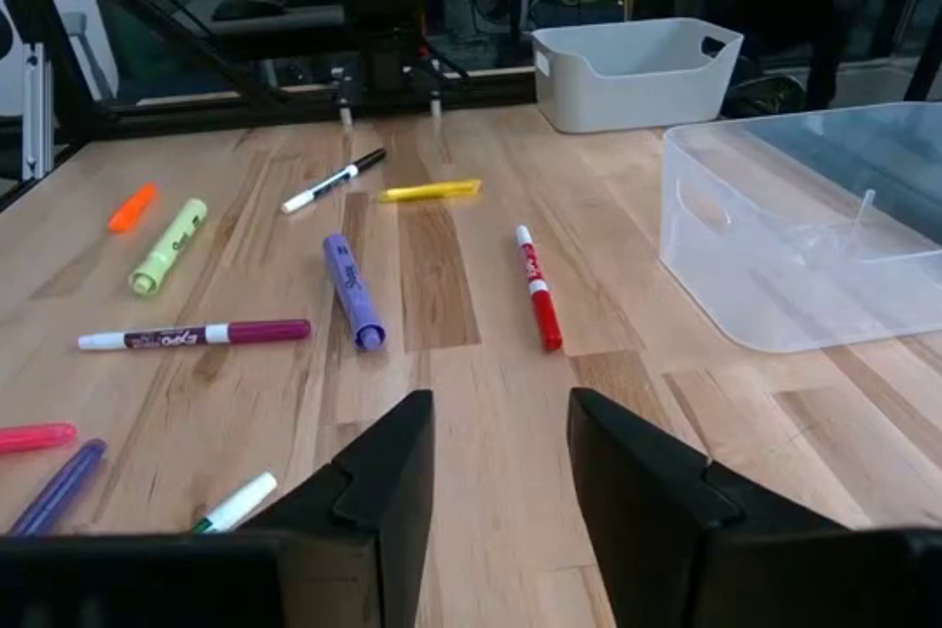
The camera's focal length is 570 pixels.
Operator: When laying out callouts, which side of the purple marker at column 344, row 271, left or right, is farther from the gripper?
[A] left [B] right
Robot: A
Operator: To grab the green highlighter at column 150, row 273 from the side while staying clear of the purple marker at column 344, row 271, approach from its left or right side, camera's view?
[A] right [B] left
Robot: B
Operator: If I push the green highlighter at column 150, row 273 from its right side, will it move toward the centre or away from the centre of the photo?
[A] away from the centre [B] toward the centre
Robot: A
